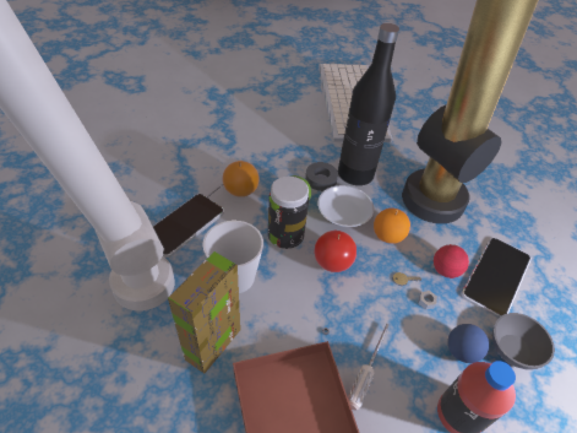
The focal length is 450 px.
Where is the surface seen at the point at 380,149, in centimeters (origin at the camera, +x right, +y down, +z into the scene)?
(17.3, -12.6, 84.8)

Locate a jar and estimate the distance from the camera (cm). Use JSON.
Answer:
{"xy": [287, 211], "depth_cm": 70.8}

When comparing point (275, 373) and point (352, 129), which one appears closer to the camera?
point (275, 373)

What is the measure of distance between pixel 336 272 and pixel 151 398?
34.0 cm

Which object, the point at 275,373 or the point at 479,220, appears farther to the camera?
the point at 479,220

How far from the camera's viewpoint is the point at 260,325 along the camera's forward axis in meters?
0.68

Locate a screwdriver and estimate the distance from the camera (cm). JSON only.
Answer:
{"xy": [364, 378], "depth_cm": 61.5}

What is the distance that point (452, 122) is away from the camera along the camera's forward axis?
713mm

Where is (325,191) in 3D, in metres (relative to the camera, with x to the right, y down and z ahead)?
(0.070, -0.046, 0.854)

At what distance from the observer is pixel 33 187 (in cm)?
84.7

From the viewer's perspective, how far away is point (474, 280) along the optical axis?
75.2 cm

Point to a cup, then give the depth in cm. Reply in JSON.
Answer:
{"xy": [237, 248], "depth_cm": 73.4}

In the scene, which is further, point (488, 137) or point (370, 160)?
point (370, 160)

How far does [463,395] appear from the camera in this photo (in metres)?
0.54

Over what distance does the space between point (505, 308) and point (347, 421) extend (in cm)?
32.5

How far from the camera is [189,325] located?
21.01 inches

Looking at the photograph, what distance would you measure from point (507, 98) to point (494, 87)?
579mm

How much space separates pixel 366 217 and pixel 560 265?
0.35 m

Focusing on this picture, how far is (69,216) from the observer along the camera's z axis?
0.81 meters

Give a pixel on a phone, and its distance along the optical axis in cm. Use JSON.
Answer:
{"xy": [186, 223], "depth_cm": 79.8}

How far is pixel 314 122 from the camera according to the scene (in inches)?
40.61
